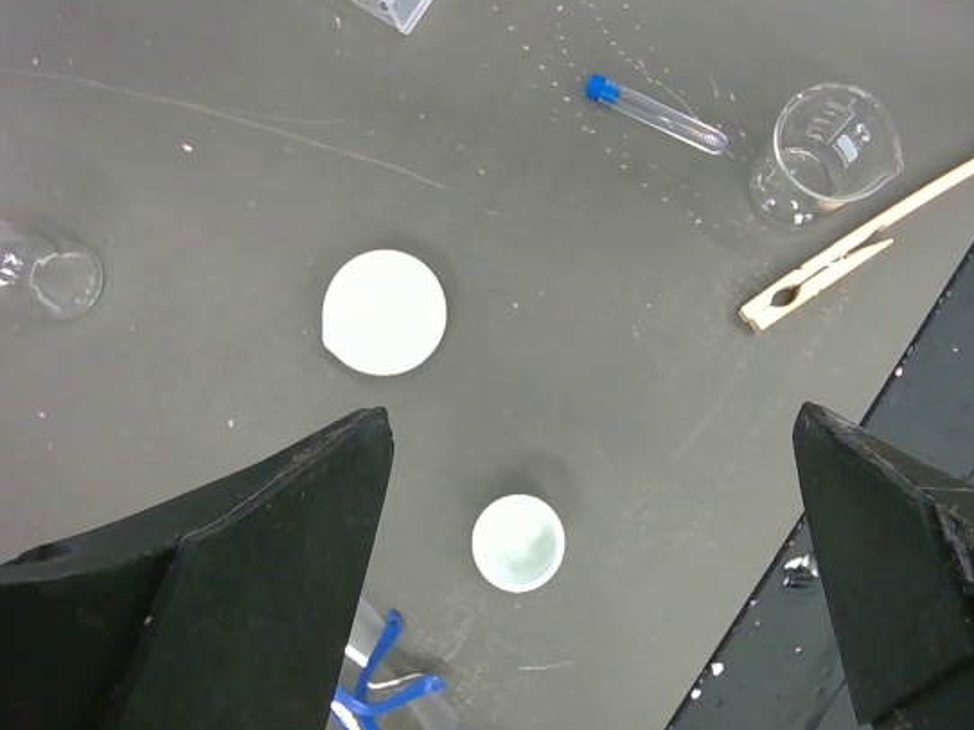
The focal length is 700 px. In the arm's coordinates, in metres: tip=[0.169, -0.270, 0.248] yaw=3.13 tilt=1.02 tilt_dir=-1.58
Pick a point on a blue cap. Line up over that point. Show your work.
Blue cap: pixel (601, 90)
Spot straight below the gripper: (599, 435)
Offset right in the picture ≈ 0.003 m
Offset up in the picture ≈ 0.191 m
Picture right, in the arm's axes = (cos(yaw), sin(yaw)) = (cos(3.13), sin(3.13)) = (-1.000, 0.012)
Picture up, in the arm's axes = (-sin(yaw), cos(yaw)) = (-0.012, -1.000)
Move = offset right × picture right + offset up × picture up = 0.003 × (-1.000, 0.012) + 0.191 × (-0.012, -1.000) = (-0.005, -0.191) m
Target = tip + move = (0.169, -0.270) + (-0.005, -0.191) = (0.164, -0.461) m
Length of the move = √((-0.005)² + (-0.191)²) = 0.191 m
Lined up already (within 0.02 m)? 0.191 ≥ 0.02, so no
